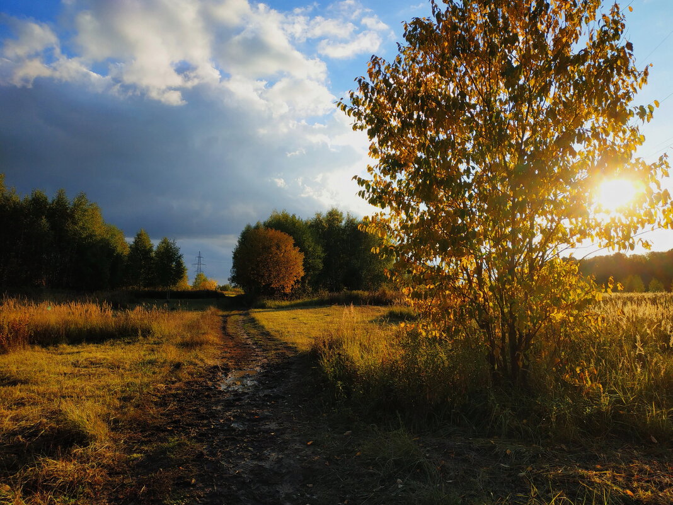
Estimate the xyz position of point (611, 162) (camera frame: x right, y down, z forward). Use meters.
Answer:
(3.24, -1.06, 4.16)

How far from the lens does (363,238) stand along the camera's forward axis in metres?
50.8

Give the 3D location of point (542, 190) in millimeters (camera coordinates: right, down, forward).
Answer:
(2584, -776, 4426)

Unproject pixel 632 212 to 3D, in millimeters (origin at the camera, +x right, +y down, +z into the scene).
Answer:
(3510, -477, 4172)

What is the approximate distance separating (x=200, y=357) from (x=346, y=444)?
599 centimetres

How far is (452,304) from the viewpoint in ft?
16.8

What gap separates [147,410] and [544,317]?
5.88 meters

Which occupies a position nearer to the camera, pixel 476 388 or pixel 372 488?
pixel 372 488

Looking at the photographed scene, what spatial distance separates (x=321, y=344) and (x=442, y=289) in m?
4.60

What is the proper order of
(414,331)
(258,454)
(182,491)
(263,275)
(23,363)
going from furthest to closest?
(263,275), (23,363), (414,331), (258,454), (182,491)

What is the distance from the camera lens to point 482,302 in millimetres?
5066

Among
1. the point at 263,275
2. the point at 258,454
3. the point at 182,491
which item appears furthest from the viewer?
the point at 263,275

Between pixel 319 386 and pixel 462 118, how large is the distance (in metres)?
5.03

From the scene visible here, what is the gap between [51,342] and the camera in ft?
34.0

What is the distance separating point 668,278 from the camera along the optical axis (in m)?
32.1

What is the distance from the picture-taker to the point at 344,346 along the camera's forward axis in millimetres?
7309

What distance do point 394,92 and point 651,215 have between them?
354cm

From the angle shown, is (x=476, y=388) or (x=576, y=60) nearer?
(x=576, y=60)

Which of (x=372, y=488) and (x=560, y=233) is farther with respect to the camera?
(x=560, y=233)

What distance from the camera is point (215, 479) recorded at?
3.51 m

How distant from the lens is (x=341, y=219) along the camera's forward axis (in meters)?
55.1

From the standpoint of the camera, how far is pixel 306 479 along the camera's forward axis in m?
3.56

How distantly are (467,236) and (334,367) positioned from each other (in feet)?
12.2
